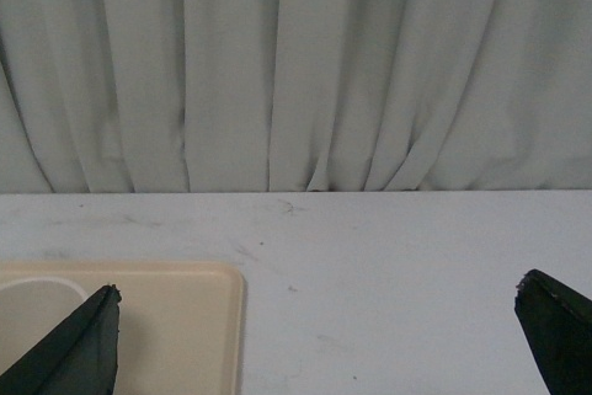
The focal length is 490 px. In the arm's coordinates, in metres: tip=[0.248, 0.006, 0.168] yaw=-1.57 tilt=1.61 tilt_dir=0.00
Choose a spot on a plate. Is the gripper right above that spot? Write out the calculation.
Plate: at (203, 369)
Spot straight below the gripper: below the picture
Gap right in the picture ≈ -0.058 m
Gap up in the picture ≈ 0.202 m
Picture right, in the arm's axes = (cos(yaw), sin(yaw)) = (cos(-1.57), sin(-1.57)) = (0.001, -1.000)
Picture up, in the arm's axes = (-sin(yaw), cos(yaw)) = (1.000, 0.001)
Move = gap right × picture right + gap up × picture up = -0.058 × (0.001, -1.000) + 0.202 × (1.000, 0.001) = (0.202, 0.058) m
Target = tip + move = (0.248, 0.006) + (0.202, 0.058) = (0.450, 0.064) m
Length of the move = √(0.202² + 0.058²) = 0.210 m
Lined up (within 0.02 m)? 0.210 ≥ 0.02, so no
